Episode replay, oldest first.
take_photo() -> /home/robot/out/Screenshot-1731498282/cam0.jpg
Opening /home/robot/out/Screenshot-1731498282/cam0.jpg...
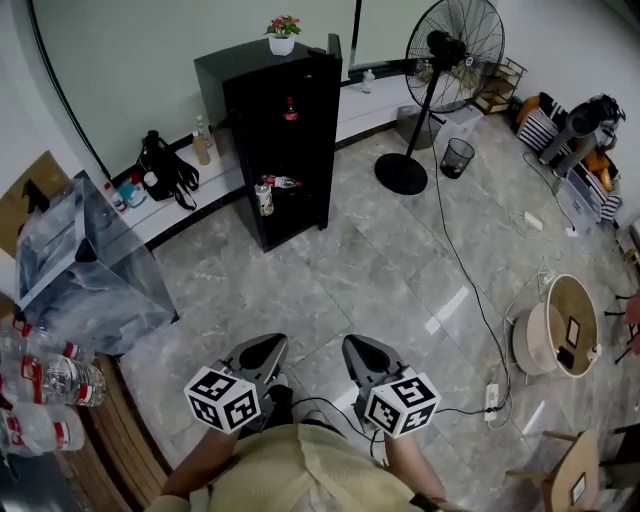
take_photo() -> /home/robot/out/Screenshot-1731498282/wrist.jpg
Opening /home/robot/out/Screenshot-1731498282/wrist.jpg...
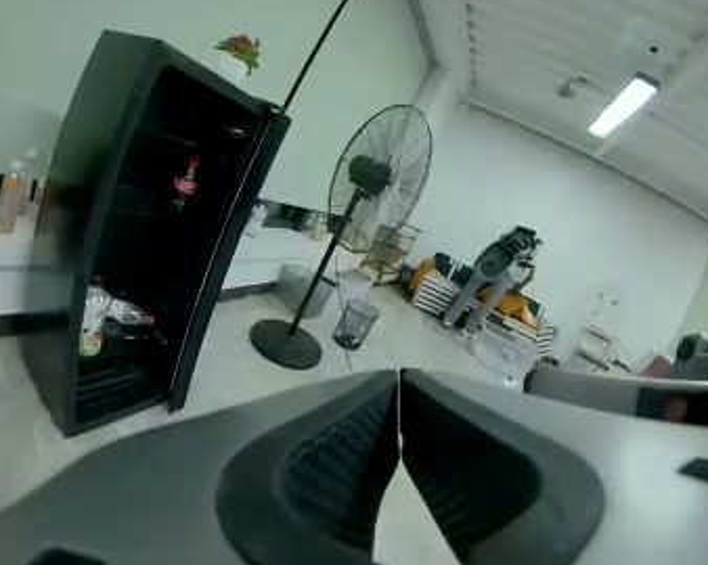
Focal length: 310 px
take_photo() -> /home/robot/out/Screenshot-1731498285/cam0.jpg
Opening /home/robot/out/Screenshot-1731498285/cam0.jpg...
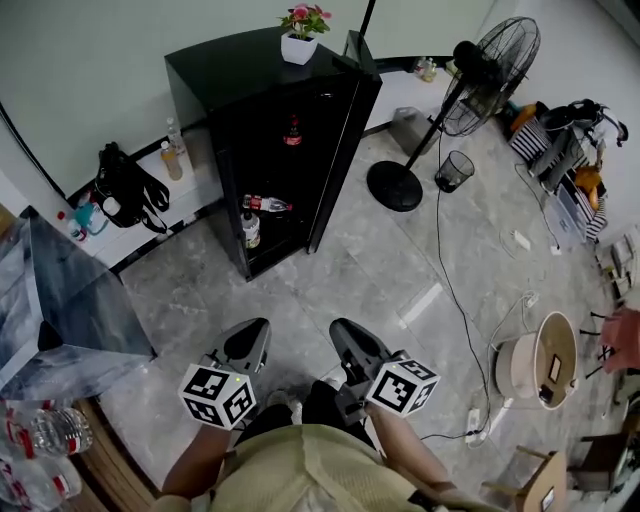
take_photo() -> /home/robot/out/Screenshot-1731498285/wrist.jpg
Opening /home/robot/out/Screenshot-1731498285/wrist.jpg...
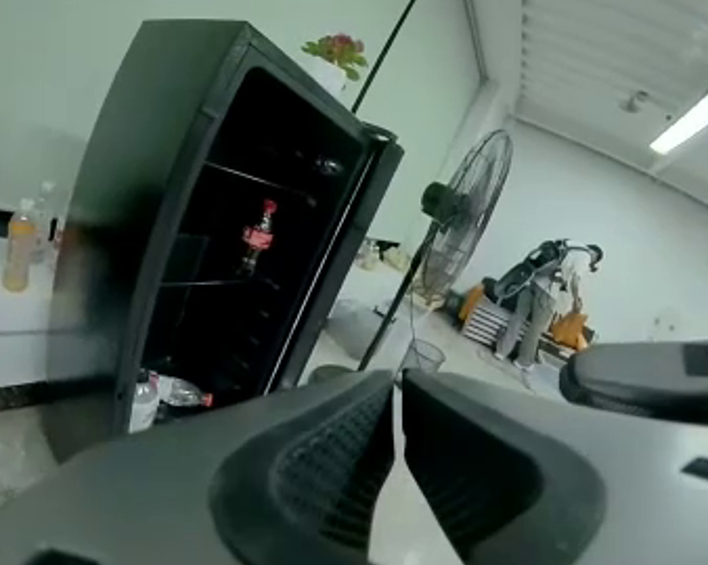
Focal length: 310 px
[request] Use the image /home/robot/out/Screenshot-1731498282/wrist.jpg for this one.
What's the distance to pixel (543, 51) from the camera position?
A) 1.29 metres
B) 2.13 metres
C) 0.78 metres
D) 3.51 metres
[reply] B)
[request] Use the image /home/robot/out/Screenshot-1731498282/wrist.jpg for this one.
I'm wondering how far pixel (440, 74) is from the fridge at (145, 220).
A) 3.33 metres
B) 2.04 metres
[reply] A)
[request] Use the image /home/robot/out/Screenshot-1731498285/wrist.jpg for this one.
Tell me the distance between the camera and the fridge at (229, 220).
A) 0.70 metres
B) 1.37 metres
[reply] A)
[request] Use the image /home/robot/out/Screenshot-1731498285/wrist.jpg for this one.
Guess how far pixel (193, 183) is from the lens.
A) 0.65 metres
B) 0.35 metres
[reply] B)
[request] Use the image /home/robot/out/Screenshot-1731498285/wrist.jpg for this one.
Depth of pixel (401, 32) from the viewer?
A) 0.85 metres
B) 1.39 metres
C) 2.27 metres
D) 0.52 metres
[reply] B)
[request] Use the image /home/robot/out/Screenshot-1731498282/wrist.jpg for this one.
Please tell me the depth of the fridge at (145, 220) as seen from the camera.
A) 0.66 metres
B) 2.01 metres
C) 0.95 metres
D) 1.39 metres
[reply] C)
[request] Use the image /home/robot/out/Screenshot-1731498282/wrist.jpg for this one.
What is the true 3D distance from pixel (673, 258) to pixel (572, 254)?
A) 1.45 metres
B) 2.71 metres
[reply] A)
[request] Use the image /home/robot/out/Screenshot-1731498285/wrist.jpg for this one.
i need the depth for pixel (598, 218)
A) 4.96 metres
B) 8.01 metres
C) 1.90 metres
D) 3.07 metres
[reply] D)
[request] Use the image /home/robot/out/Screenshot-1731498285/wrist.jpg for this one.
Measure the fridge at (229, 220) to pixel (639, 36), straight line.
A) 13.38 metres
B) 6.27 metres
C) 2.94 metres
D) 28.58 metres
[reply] C)
